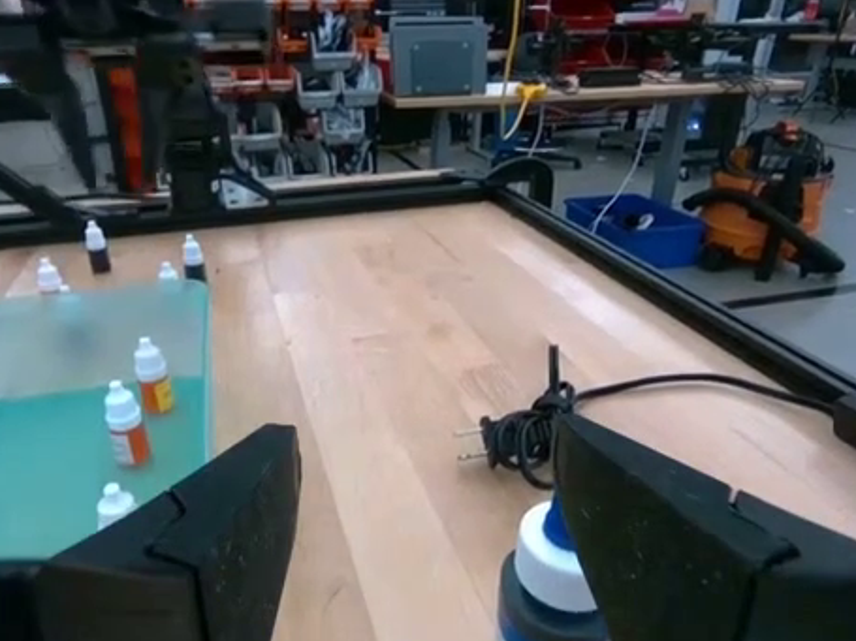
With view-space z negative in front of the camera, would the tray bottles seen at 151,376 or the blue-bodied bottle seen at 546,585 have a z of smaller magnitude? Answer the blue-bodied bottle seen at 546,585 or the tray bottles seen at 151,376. the blue-bodied bottle
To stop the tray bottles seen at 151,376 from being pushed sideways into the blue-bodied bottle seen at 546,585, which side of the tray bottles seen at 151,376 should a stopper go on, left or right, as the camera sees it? right
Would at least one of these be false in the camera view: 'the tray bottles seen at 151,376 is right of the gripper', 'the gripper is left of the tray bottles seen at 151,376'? yes
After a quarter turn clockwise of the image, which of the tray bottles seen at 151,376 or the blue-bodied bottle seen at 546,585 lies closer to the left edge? the blue-bodied bottle
